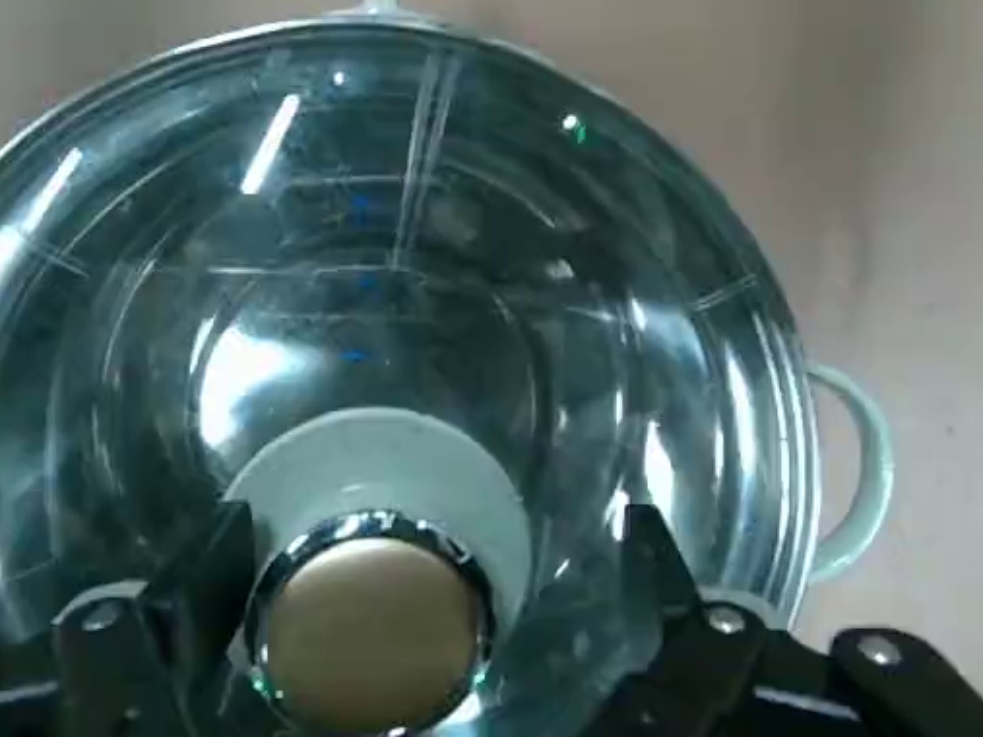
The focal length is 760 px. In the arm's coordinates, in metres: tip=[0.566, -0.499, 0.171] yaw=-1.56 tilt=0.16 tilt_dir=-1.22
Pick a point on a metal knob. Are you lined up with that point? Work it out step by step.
Metal knob: at (373, 621)
Going straight down, the gripper lands at: (440, 526)
Offset right in the image ~ -0.014 m
Offset up in the image ~ -0.008 m
Image right, in the arm's axes = (cos(yaw), sin(yaw)) = (cos(-1.56), sin(-1.56)) = (0.011, -1.000)
Image up, in the arm's axes = (-sin(yaw), cos(yaw)) = (1.000, 0.011)
Move = offset right * image right + offset up * image up = -0.014 * (0.011, -1.000) + (-0.008) * (1.000, 0.011) = (-0.008, 0.014) m
Target = tip + move = (0.566, -0.499) + (-0.008, 0.014) = (0.558, -0.485) m
Length of the move = sqrt((-0.008)**2 + 0.014**2) = 0.016 m
Lined up (within 0.02 m)? 0.016 < 0.02, so yes
